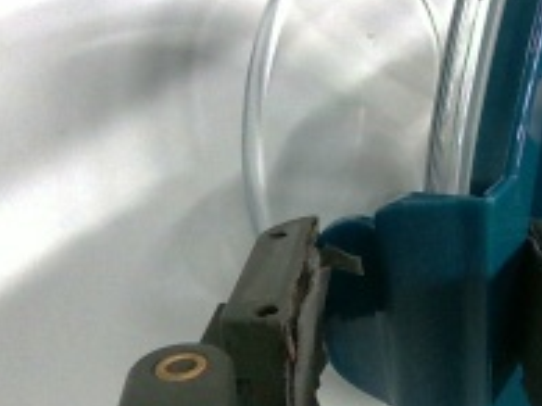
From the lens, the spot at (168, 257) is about 157 mm away.
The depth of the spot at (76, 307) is 139 mm.
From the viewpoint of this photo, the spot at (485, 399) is 91 mm away.
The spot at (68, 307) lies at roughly 138 mm from the camera.
